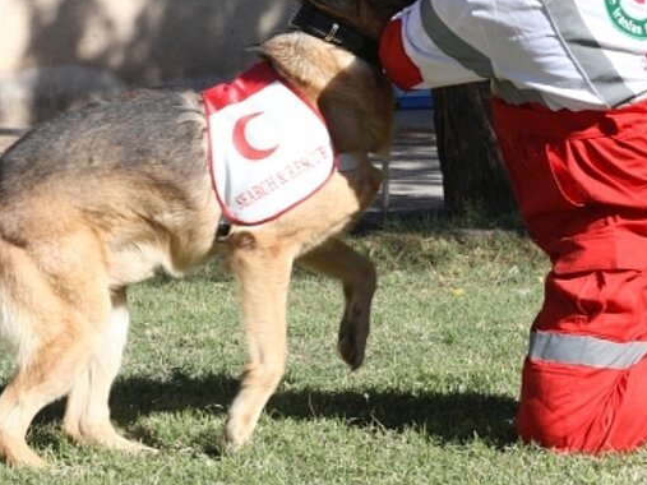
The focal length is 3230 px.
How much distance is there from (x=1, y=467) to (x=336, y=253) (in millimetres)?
1705

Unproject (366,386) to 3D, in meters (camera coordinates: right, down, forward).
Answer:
(0.16, 0.52, 11.68)

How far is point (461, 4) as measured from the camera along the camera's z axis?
9.11 meters

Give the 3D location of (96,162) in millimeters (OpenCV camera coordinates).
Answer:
(-708, -249, 10068)

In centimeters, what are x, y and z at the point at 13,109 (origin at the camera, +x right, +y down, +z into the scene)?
(-305, -131, 3176)

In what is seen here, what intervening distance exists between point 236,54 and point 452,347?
19.7 meters

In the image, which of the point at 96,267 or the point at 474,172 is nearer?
the point at 96,267

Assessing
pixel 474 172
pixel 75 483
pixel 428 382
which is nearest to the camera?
pixel 75 483

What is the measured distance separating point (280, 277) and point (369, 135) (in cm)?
57

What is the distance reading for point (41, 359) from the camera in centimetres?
973

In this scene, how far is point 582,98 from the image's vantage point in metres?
9.30

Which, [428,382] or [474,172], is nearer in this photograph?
[428,382]

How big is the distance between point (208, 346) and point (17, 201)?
136 inches

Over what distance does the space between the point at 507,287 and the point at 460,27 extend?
6691mm

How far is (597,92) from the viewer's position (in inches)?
366

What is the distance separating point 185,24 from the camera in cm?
3237

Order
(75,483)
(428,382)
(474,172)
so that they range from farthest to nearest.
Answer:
(474,172) > (428,382) > (75,483)

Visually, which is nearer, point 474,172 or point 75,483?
point 75,483

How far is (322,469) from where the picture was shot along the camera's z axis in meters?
9.42

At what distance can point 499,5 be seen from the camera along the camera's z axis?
29.8 ft

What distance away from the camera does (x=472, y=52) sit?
929 centimetres

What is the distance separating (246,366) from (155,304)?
5.26m

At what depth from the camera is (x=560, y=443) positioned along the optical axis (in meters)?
9.50
